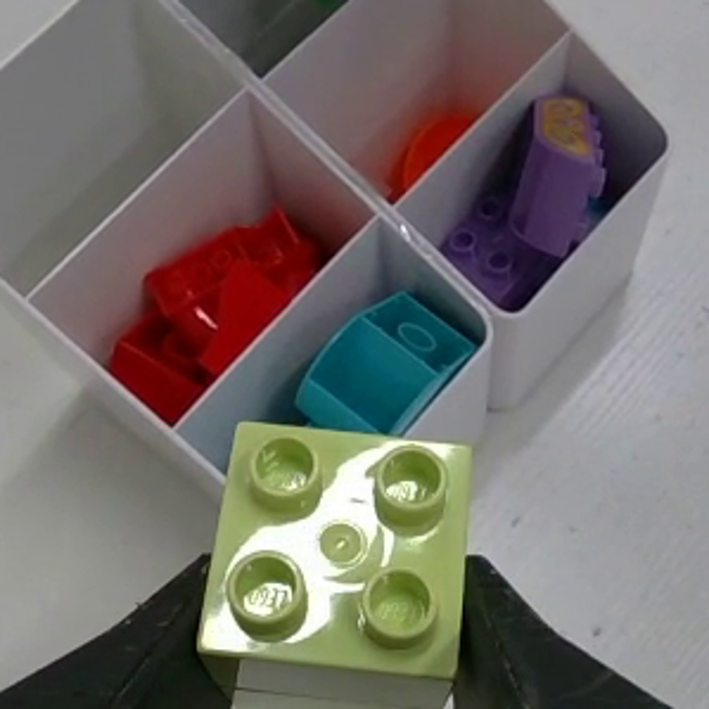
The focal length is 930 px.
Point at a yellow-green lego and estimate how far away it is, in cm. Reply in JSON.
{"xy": [337, 560], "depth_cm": 11.4}
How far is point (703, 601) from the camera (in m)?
0.32
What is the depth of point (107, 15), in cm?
27.7
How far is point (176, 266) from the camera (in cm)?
28.8
